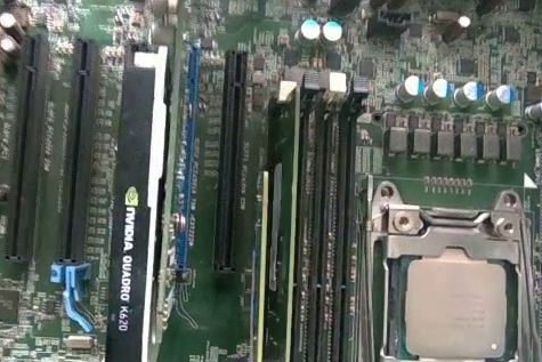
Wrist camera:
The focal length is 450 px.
To stop the CPU from being pushed sideways into the black card seen at (137, 212), which side of the CPU should a stopper go on, right or left, as the camera sees it? Left
To drag the black card seen at (137, 212) away from the CPU, should I pull it rightward in the picture? No
With a gradient filter shading the upper part of the frame, which of the CPU or the black card seen at (137, 212) receives heavier shading? The black card
